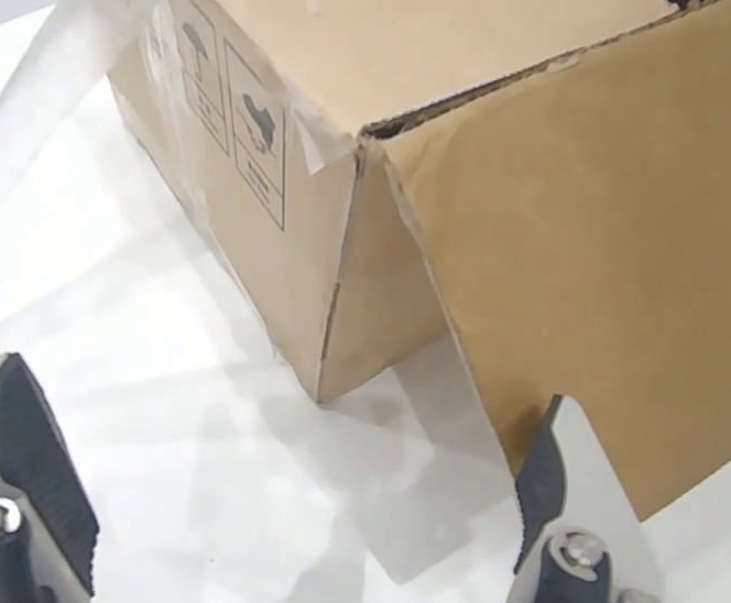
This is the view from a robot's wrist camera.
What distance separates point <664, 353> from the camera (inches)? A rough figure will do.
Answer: It's 6 inches away.
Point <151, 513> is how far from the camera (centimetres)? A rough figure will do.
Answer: About 22 centimetres.
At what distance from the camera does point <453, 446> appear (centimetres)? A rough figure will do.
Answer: It's about 25 centimetres away.
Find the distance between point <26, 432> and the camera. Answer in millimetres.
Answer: Roughly 89 millimetres.
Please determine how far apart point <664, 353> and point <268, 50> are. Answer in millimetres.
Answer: Around 131 millimetres, point to point.
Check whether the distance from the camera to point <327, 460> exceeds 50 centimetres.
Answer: nope
